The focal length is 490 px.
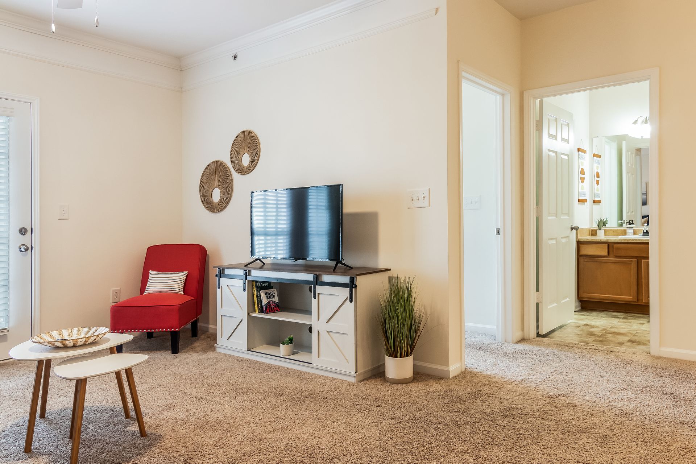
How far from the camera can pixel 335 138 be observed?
3590mm

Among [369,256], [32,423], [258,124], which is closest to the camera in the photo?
[32,423]

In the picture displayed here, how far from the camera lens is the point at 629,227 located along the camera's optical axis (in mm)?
5578

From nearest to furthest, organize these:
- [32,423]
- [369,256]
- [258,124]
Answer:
[32,423] < [369,256] < [258,124]

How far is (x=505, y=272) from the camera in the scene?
379 centimetres

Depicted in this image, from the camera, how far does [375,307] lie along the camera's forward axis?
3.13m

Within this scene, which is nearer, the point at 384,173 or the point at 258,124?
the point at 384,173

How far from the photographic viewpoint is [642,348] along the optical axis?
3672 mm

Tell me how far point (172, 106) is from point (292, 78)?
4.93ft

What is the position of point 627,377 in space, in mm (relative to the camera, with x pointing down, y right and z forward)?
(881, 1692, 2959)

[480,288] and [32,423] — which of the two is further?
[480,288]

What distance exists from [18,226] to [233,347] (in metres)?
1.84

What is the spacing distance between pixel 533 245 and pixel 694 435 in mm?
1937

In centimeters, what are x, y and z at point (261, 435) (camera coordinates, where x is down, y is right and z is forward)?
(92, -39, 221)

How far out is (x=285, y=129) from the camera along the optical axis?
12.8ft

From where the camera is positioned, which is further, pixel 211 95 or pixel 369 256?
pixel 211 95

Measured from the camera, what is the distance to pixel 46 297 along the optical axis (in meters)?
3.80

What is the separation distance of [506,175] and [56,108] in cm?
358

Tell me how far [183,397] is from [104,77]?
291cm

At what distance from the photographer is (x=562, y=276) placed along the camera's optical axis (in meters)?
4.36

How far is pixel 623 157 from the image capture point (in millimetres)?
5543

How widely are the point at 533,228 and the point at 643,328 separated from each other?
1.58 m

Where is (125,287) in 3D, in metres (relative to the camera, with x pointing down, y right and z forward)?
(0.49, -1.97, 4.32)
